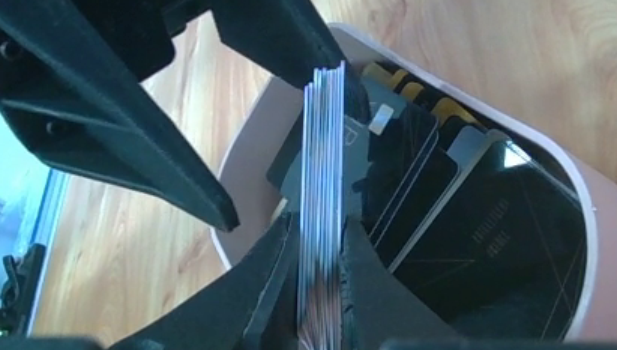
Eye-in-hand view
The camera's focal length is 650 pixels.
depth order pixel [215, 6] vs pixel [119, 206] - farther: pixel [119, 206]
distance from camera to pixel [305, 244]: 13.0 centimeters
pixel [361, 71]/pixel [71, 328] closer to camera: pixel [361, 71]
